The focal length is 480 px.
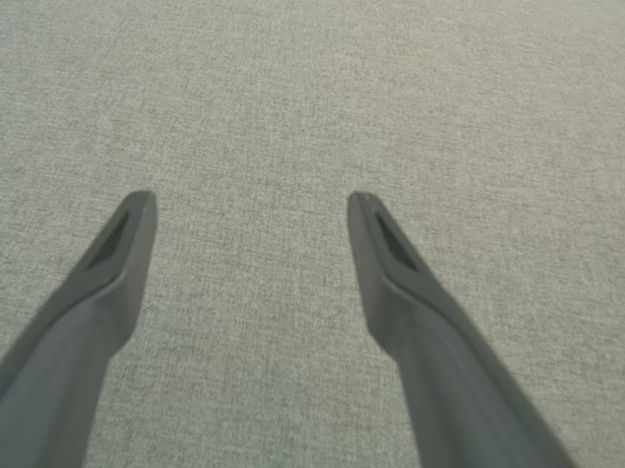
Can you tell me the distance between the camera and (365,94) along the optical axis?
24.1 cm

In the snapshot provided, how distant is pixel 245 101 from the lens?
22.3 centimetres

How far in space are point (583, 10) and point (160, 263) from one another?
33.7 cm

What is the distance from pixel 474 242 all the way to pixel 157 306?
4.89 inches

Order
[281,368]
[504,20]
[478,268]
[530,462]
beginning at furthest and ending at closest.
1. [504,20]
2. [478,268]
3. [281,368]
4. [530,462]

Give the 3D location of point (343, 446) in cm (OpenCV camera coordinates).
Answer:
(0.9, 6.4, 15.4)

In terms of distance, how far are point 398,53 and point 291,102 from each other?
78 mm

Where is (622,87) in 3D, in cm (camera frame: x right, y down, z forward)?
(17.2, -8.2, 28.5)

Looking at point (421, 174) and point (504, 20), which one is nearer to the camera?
point (421, 174)

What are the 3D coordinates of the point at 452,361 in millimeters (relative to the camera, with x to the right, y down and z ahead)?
(20, 19, 77)

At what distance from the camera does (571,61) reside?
0.959 ft

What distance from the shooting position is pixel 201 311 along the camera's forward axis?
164mm

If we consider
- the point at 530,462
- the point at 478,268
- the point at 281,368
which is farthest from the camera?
the point at 478,268

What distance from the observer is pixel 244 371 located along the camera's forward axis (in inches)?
6.21

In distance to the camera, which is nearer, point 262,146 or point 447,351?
point 447,351

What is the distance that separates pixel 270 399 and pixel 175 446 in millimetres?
31

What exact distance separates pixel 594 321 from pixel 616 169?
8.8cm

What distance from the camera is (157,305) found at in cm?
16.2

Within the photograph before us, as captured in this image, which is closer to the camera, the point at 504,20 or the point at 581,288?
the point at 581,288

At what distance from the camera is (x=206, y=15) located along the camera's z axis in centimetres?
26.1

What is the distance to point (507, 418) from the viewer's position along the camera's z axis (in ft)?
0.227

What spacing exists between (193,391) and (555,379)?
12.0 centimetres

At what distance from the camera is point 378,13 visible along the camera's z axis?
11.51 inches
